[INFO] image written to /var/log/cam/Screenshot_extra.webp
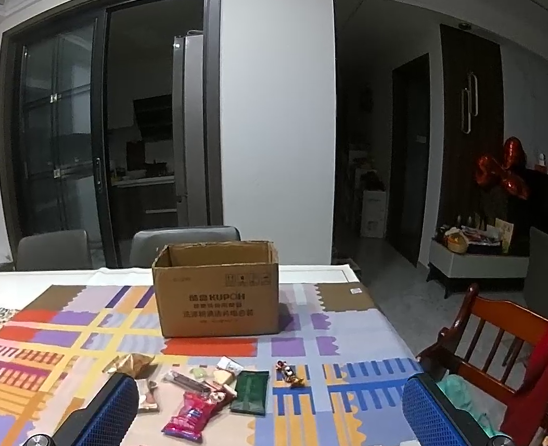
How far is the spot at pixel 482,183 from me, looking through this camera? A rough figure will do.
2.35 m
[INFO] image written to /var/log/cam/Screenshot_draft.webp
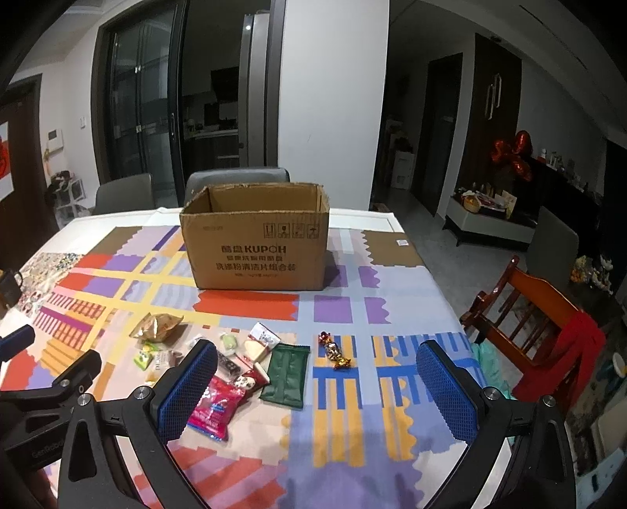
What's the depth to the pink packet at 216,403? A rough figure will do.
0.23 m
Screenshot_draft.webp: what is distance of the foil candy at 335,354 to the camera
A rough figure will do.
0.32 m
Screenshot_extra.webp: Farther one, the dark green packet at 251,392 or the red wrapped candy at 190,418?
the dark green packet
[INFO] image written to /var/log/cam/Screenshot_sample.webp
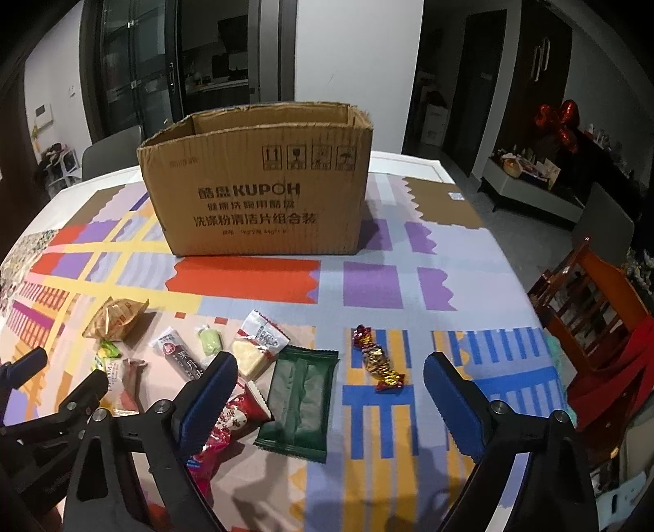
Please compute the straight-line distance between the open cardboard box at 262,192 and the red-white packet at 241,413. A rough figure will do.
0.19 m
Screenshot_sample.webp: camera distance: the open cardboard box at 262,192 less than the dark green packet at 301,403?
no
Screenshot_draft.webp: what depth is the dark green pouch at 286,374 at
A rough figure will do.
0.29 m
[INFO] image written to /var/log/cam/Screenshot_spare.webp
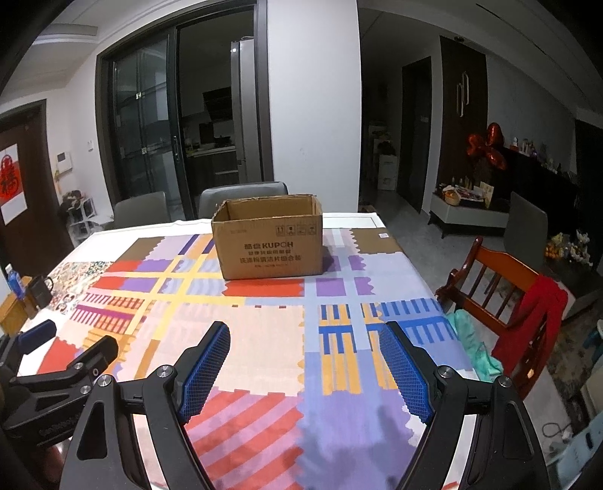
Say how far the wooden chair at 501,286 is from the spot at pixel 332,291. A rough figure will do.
1.96 m
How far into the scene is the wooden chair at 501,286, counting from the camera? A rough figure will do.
1.50 m
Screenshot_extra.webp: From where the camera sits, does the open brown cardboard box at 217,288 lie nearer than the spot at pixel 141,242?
yes
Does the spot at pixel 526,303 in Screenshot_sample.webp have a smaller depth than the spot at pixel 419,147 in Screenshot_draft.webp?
yes
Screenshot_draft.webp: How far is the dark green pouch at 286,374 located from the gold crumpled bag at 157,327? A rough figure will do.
0.20 m
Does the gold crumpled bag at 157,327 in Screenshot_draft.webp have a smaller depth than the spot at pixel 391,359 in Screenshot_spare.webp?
no
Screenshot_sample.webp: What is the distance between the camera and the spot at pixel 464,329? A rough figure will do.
0.24 m
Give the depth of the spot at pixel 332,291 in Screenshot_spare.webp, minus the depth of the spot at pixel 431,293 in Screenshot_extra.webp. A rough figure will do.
-1.88 m
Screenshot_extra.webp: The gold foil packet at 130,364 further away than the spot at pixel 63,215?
no
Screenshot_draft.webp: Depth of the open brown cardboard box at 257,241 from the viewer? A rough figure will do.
0.36 m
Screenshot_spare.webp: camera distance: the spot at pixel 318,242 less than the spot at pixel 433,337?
no
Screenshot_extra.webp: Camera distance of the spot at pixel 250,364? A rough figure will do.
0.52 m
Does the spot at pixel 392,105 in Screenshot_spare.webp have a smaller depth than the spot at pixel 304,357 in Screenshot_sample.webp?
no
